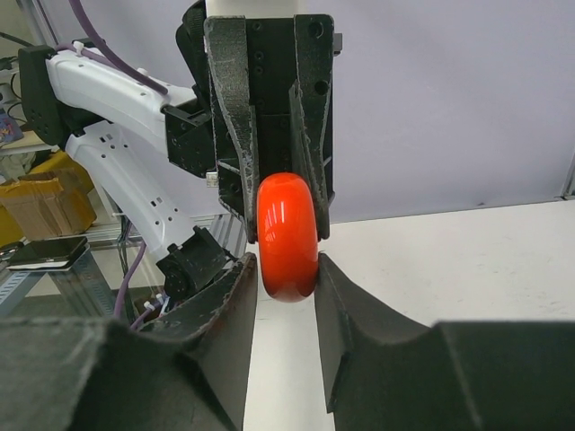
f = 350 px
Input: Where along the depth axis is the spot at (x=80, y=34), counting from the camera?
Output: 65.1 cm.
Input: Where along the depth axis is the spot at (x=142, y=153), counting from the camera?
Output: 75.2 cm.
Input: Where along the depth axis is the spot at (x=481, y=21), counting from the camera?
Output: 60.6 cm.
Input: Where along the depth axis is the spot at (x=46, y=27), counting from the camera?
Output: 63.0 cm.
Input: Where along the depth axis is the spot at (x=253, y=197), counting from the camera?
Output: 14.6 cm.
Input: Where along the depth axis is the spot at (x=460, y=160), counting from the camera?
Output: 75.0 cm.
